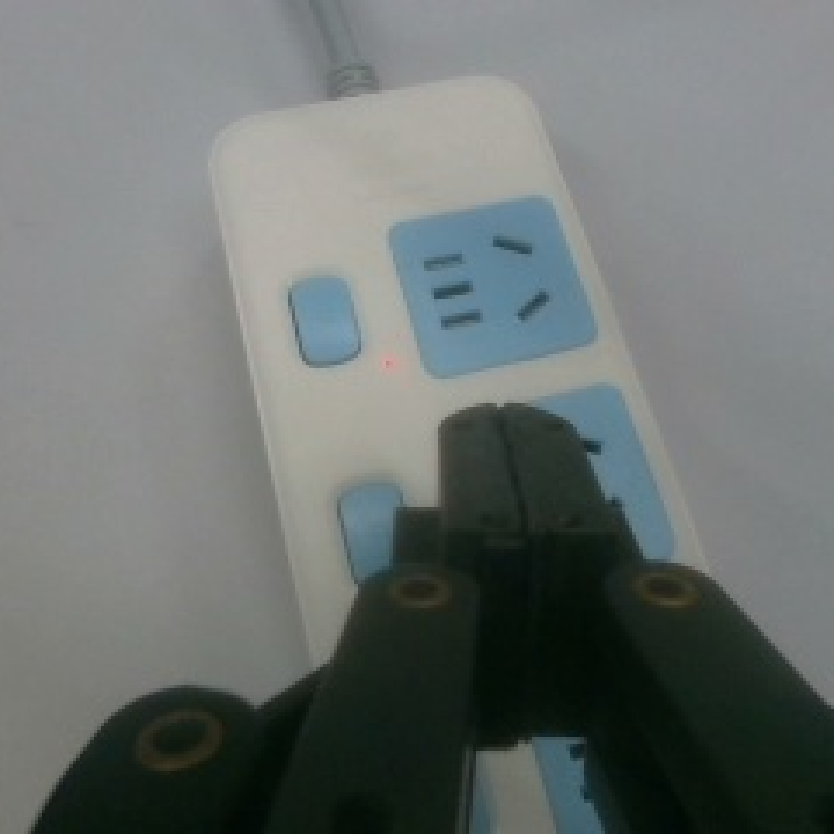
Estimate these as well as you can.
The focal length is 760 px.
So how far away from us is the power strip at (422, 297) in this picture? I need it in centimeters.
14.5
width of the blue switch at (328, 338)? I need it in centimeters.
1.0
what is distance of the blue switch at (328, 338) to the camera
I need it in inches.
5.6
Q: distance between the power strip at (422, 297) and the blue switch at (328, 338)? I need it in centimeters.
2.0
